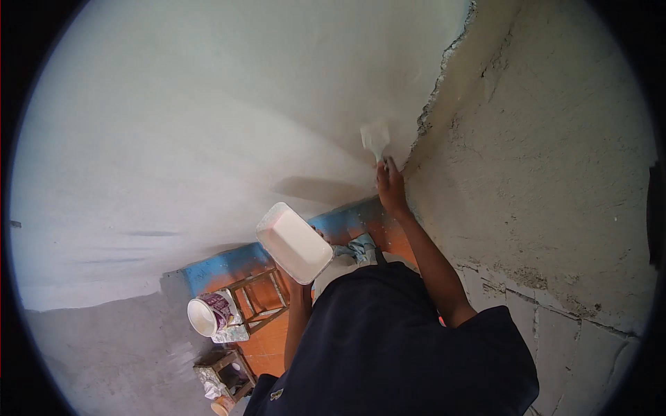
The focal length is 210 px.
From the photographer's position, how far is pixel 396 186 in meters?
0.465

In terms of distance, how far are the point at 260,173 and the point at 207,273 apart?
1.733 metres

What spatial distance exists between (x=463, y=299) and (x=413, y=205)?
3.638 feet

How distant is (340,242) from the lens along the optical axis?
1.520 meters

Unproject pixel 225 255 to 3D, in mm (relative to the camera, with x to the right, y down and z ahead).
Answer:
(-1020, 359, 1720)

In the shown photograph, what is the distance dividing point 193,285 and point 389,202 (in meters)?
2.138

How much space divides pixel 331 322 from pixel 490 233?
616 millimetres

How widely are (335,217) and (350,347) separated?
1.305 metres

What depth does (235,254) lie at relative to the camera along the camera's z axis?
170.7 centimetres

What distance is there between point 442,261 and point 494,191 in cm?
29.0

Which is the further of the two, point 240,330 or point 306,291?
point 240,330

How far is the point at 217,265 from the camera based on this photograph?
1.750 m

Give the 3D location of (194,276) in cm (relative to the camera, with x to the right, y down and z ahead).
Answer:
(-143.9, 60.7, 173.1)

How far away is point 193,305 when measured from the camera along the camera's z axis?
77.9 cm

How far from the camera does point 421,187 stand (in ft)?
3.768

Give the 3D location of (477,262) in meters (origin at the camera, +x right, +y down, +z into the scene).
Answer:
(0.607, 0.201, 0.772)

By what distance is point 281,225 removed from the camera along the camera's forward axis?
0.540 meters

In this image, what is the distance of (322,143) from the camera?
0.463 metres

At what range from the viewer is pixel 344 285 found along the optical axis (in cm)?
49.0
